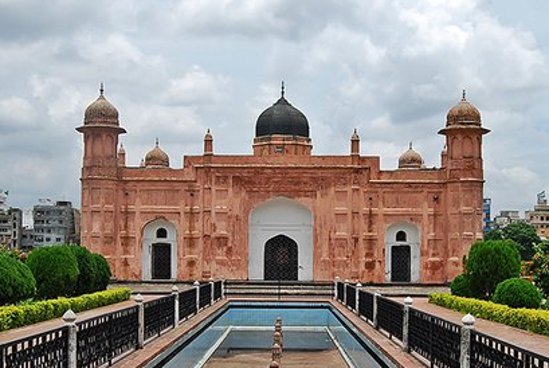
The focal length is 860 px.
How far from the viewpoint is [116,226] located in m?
33.9

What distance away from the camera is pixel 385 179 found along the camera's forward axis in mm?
34363

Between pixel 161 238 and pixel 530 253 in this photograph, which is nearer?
pixel 161 238

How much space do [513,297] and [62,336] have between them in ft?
38.9

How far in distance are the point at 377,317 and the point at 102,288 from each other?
1208 centimetres

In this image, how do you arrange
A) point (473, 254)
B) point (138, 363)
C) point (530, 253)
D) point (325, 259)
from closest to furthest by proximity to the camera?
point (138, 363), point (473, 254), point (325, 259), point (530, 253)

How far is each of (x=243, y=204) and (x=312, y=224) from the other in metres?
2.98

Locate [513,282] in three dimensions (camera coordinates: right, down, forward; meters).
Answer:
(4.97, 2.05, 17.80)

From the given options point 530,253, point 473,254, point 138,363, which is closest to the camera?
point 138,363

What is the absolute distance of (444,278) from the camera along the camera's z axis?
34.0m

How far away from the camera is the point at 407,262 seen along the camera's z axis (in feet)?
114

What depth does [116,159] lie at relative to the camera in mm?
34600

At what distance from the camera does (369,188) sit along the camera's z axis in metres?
34.3

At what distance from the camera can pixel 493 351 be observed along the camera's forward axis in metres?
6.98

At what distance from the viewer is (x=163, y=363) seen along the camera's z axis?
1117 cm

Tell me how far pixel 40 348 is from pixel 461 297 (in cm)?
1518

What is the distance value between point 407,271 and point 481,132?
6.31 meters

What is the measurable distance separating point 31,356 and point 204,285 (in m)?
14.3

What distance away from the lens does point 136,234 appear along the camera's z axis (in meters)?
34.0

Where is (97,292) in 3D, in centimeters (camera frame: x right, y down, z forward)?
(-487, 297, 2342)

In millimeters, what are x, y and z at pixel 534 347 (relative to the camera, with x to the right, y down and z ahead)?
(3663, 2295, 11986)

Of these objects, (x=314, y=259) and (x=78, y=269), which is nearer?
(x=78, y=269)
